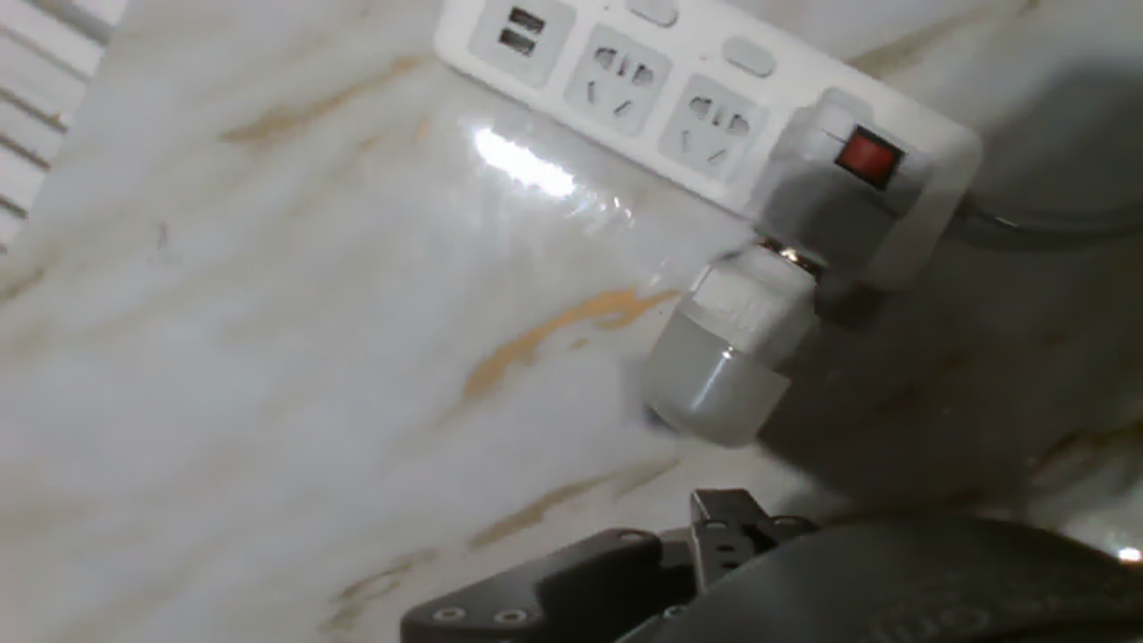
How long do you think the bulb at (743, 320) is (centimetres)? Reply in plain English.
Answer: The actual length of the bulb at (743, 320) is close to 6.9cm.
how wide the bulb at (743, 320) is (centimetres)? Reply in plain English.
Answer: To grasp the bulb at (743, 320), the gripper must open about 4.1cm.
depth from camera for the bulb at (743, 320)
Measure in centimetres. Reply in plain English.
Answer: The bulb at (743, 320) has a depth from the camera of 27.0cm.
